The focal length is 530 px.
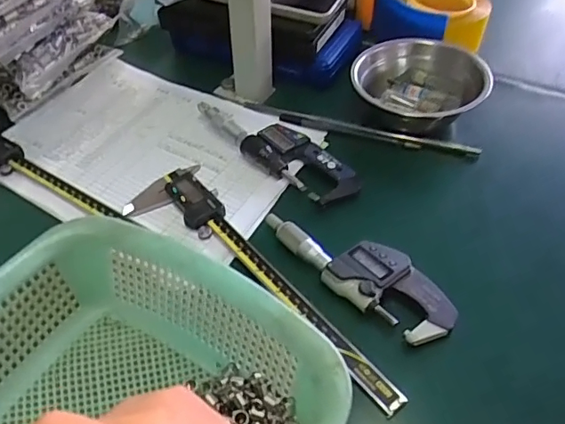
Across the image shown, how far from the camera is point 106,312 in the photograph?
0.374 metres

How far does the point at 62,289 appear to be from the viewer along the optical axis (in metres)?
0.355

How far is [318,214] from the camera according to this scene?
1.537ft

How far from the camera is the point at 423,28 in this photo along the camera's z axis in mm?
578

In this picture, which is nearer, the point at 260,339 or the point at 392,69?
the point at 260,339

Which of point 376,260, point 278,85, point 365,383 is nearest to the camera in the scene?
point 365,383

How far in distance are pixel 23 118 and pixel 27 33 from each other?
86mm

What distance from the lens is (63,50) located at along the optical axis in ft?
1.834

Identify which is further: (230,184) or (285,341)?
(230,184)

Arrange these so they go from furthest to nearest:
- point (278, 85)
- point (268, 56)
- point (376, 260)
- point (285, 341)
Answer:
point (278, 85), point (268, 56), point (376, 260), point (285, 341)

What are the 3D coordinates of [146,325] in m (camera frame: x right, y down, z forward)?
(-0.097, 0.081, 0.373)

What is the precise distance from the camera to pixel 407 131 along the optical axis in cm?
55.1

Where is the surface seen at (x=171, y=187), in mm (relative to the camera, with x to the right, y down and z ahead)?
(-100, -22, 471)

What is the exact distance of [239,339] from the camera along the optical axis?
1.114 feet

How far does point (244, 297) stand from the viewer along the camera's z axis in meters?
0.324

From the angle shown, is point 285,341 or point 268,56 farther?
point 268,56

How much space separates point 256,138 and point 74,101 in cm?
22.2

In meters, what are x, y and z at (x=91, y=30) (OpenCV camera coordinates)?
(-0.215, -0.203, 0.583)

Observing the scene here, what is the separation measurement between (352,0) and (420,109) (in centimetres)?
20.1

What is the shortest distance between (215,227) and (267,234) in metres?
0.044

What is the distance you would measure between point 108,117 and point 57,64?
0.081 metres

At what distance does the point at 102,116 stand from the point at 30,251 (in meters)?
0.261

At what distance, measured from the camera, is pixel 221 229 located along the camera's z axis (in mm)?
447
